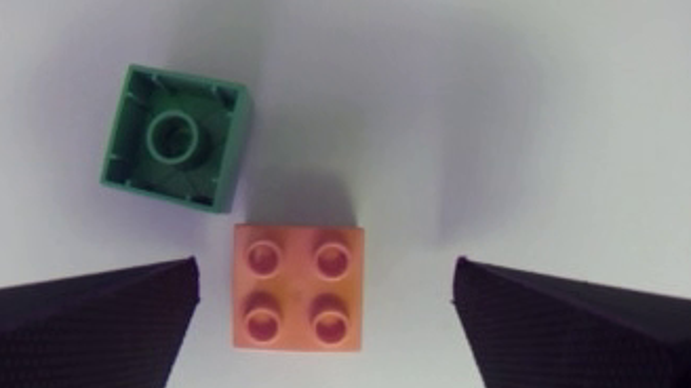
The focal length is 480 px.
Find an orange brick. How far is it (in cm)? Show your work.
Location: (300, 287)
Edges: (232, 287), (361, 287)
Apparent span = 361 - 232 = 129 px
Physical span ≈ 3.1 cm
Distance from the camera = focal length * physical span / apparent span = 480 * 3.1 / 129 = 11.5 cm
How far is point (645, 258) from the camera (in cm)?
13.4
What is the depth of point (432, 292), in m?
0.130
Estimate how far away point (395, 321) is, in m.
0.128
